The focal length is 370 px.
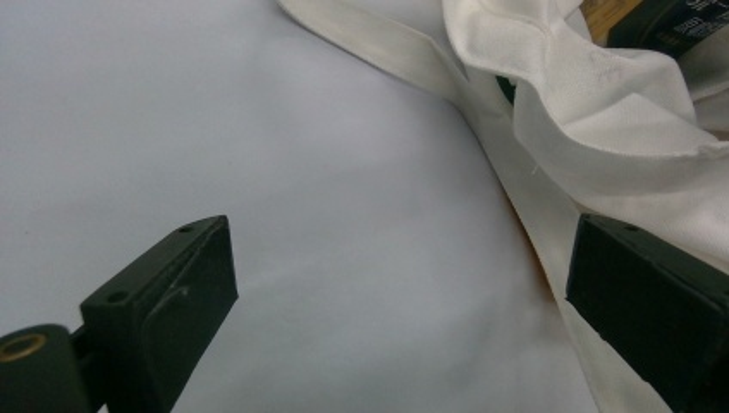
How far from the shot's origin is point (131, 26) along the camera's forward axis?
6.57 inches

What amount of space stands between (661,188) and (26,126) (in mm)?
230

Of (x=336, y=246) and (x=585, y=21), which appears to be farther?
(x=585, y=21)

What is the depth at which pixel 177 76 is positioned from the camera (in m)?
0.165

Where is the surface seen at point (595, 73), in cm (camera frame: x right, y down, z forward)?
(8.8, -5.1, 14.2)

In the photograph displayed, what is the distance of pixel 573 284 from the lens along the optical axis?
0.096 meters

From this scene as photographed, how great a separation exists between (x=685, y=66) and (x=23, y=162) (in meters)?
0.294

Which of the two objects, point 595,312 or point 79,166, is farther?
point 79,166

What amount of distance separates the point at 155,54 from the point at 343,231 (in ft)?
0.378

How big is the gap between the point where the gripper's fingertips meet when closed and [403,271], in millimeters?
57

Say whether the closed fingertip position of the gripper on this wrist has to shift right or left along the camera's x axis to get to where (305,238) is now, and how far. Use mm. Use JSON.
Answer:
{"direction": "left", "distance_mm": 35}

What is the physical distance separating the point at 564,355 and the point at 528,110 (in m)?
0.119

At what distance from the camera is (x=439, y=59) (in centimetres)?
18.9

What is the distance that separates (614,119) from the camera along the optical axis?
155mm

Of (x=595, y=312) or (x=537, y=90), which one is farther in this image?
(x=537, y=90)

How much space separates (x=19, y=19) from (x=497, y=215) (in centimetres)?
22.8

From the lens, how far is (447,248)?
17.5 cm

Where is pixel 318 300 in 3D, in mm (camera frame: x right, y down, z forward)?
(-19, 38, 152)

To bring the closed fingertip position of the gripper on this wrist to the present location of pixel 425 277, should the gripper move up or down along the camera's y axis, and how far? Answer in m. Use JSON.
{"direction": "down", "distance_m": 0.024}

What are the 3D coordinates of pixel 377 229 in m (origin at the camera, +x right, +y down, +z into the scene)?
(0.006, 0.010, 0.169)

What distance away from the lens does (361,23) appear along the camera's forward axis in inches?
7.43

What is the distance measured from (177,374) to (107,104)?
0.132 metres

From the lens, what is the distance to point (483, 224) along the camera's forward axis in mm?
184

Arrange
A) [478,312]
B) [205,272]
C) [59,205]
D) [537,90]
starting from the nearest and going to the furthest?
1. [205,272]
2. [537,90]
3. [59,205]
4. [478,312]

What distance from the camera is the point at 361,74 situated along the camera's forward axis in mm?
192

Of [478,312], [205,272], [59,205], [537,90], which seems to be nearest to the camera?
[205,272]

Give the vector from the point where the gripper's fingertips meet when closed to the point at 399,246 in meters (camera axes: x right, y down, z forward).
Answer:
(0.006, 0.011, 0.055)
